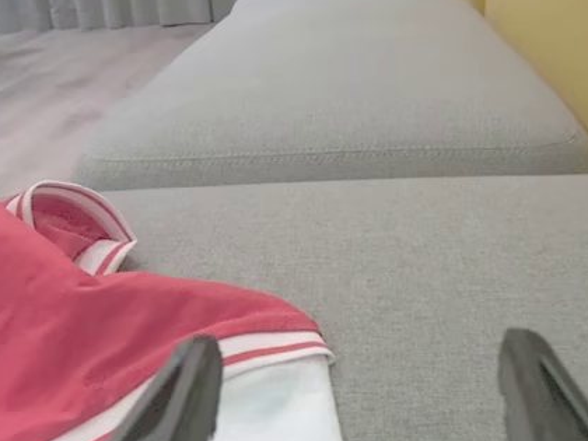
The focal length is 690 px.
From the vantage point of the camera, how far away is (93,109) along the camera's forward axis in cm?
233.2

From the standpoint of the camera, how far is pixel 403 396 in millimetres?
259

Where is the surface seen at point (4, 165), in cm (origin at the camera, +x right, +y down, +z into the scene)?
(-73.6, -13.5, 185.5)

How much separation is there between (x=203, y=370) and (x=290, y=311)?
193mm

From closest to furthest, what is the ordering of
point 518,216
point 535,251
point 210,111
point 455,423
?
point 455,423 < point 535,251 < point 518,216 < point 210,111

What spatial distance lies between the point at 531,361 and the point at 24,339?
0.226 meters

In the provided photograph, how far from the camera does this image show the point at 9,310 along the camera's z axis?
0.924 feet

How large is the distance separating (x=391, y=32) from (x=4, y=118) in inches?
63.51

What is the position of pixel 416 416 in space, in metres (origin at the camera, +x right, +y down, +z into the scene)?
(0.046, 0.073, 0.249)

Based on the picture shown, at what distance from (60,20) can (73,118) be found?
6.660 feet

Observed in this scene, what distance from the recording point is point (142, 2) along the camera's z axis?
3946 millimetres

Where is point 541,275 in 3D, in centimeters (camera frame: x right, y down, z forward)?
(12.3, 2.7, 33.3)

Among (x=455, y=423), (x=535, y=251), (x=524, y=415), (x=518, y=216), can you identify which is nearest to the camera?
(x=524, y=415)

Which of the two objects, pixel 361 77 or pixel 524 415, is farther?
pixel 361 77

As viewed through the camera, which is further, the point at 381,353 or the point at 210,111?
the point at 210,111

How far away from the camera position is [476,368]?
10.67 inches

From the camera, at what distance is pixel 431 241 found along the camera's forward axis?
0.377 m

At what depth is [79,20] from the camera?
4013mm

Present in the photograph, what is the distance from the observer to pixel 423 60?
910 millimetres

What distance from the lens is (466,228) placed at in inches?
15.34

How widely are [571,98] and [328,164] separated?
36.2 centimetres

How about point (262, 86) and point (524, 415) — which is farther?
point (262, 86)

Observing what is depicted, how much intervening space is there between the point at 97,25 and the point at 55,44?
0.455 m
